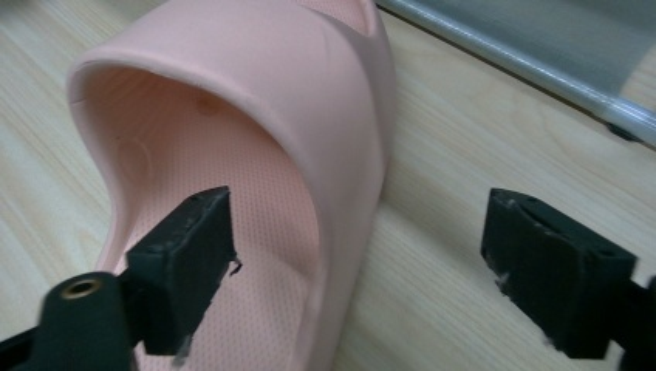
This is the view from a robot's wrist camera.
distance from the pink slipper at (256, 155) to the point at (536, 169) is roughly 5.3 inches
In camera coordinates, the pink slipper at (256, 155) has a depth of 6.4 inches.
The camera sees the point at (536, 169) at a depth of 6.2 inches.
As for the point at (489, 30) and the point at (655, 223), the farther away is the point at (489, 30).
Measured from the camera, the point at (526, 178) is 6.2 inches away.
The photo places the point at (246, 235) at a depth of 5.7 inches.
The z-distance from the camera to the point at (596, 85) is 6.4 inches.
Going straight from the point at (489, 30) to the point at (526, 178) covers 3.4 inches.
